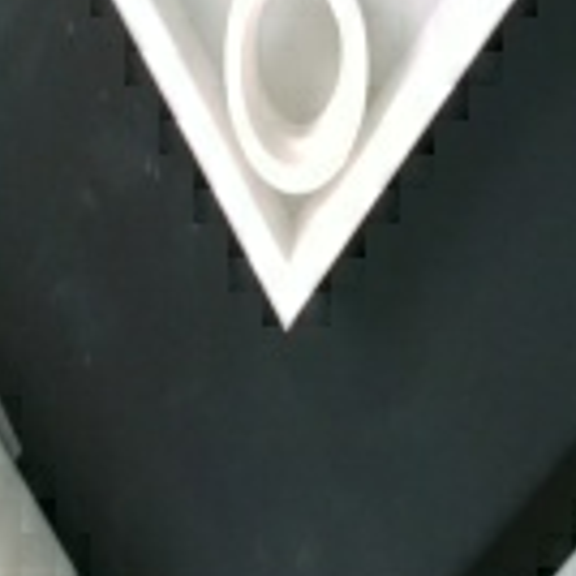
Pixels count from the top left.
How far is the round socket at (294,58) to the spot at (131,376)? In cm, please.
6.8 centimeters.
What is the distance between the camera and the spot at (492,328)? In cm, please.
18.9 centimeters.
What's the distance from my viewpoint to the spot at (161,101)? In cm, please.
18.2 centimeters.
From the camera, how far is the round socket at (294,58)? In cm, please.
17.6 centimeters.
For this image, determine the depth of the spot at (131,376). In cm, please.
19.5 centimeters.
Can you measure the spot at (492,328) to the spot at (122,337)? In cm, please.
10.4 centimeters.
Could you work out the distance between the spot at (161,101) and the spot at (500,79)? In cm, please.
9.0 centimeters.
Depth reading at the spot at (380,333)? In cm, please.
19.0 centimeters.
